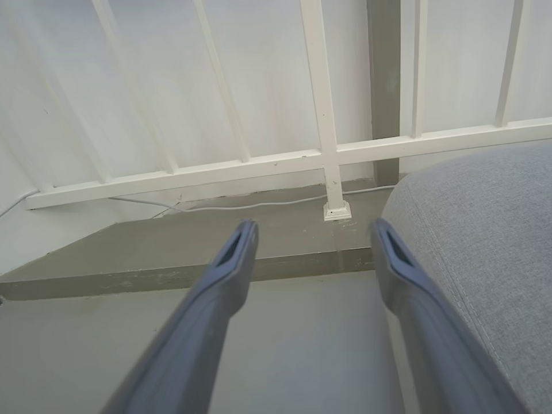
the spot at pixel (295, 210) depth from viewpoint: 0.796m
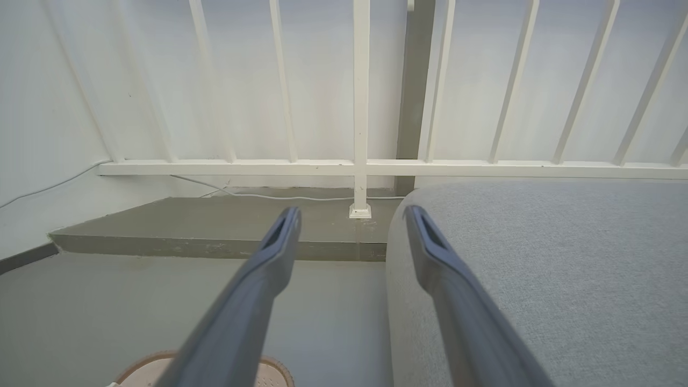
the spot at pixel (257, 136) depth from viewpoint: 1.006m
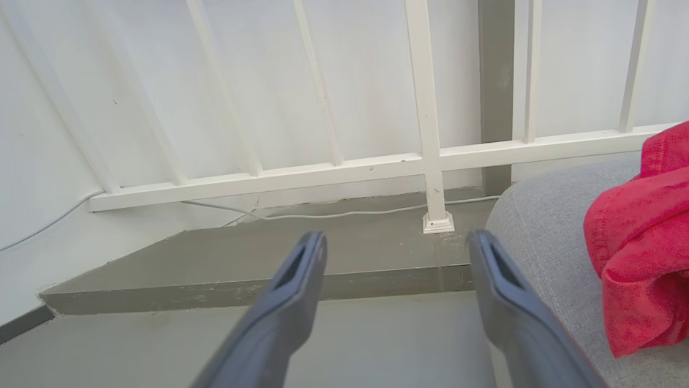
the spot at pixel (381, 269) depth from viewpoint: 0.727m
